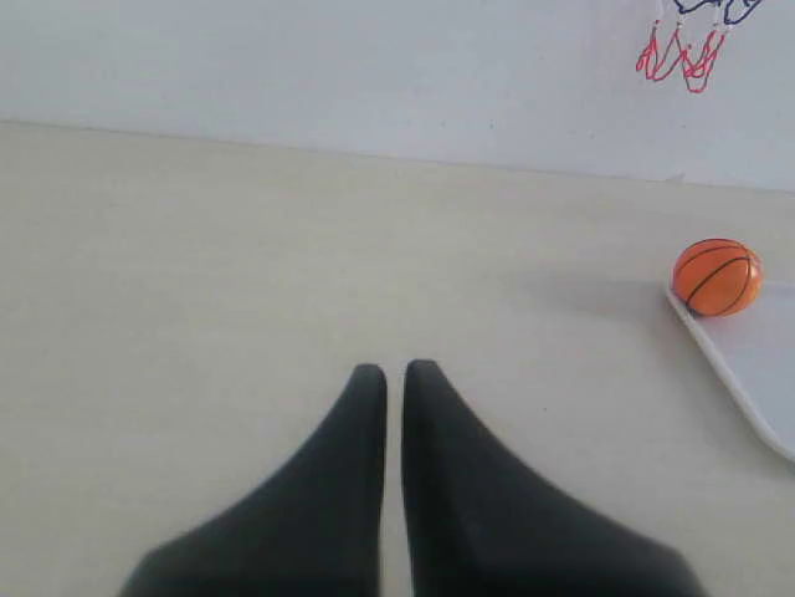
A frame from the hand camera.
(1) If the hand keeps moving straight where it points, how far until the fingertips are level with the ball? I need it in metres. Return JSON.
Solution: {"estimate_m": 0.318}
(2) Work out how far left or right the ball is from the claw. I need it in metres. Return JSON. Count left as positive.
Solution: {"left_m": -0.233}
